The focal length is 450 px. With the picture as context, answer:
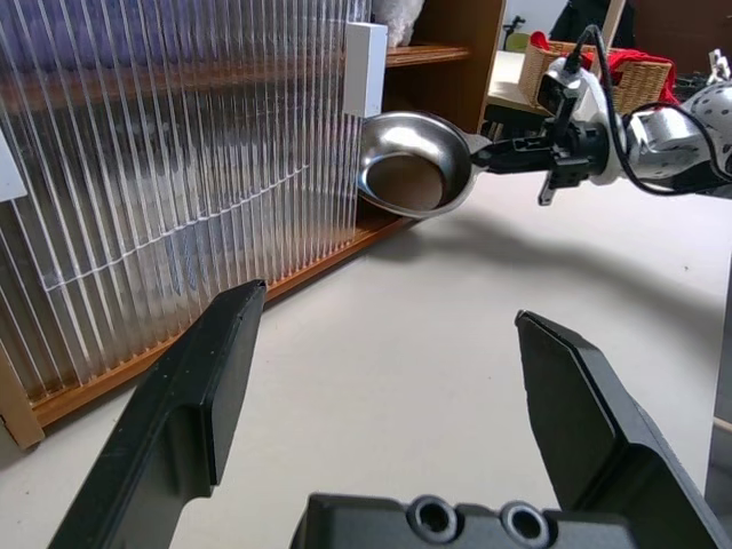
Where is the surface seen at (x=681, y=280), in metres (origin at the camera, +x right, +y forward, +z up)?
(0.297, 0.419, -0.004)

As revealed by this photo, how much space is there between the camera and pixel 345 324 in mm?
324

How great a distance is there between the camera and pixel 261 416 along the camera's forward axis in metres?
0.247

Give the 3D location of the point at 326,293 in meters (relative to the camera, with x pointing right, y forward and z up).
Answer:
(-0.031, 0.355, -0.014)

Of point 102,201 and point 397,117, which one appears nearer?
point 102,201

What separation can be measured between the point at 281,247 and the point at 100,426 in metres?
0.156

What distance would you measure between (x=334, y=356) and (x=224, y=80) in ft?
0.576

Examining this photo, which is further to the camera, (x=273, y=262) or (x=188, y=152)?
(x=273, y=262)

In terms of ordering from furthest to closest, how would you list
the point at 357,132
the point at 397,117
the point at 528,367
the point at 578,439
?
1. the point at 397,117
2. the point at 357,132
3. the point at 528,367
4. the point at 578,439

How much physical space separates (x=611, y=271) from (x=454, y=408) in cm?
25.2

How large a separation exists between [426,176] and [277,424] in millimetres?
295

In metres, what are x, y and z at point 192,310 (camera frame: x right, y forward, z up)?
(-0.108, 0.279, -0.021)

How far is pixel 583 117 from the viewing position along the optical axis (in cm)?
41.8

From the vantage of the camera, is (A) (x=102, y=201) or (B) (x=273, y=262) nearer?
(A) (x=102, y=201)

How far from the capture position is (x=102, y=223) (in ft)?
0.706

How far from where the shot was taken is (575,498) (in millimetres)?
79

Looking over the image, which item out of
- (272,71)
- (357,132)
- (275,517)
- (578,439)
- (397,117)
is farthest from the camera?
(397,117)

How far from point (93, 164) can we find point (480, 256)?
1.066 feet

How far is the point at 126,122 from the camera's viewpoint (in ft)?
0.679

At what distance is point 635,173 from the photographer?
0.398 meters

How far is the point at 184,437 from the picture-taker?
6.9cm

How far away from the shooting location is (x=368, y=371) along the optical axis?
28.7 centimetres

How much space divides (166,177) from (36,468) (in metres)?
0.154
